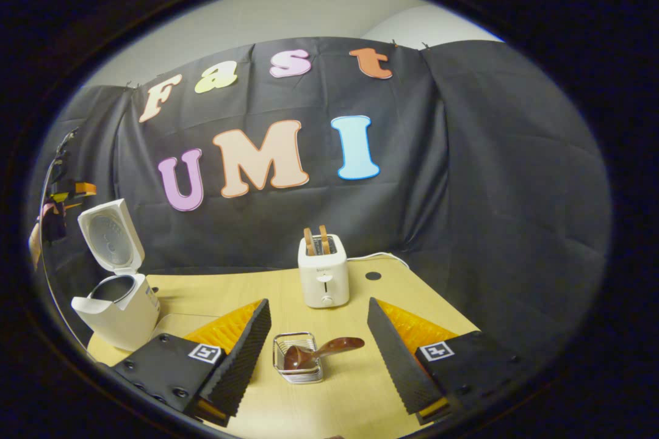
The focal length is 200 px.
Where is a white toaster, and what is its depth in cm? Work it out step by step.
Position in the image: (322, 267)
Edges: (300, 273), (347, 268)
Span in pixels = √((347 − 300)² + (273 − 268)²) = 47 px
Actual span ≈ 11.5 cm
Depth = focal length × actual span / span in pixels = 200 × 11.5 / 47 = 48.9 cm
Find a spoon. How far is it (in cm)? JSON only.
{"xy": [300, 357], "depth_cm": 23.3}
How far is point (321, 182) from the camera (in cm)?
73.5
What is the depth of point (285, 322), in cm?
44.6
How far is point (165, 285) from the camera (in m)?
0.589
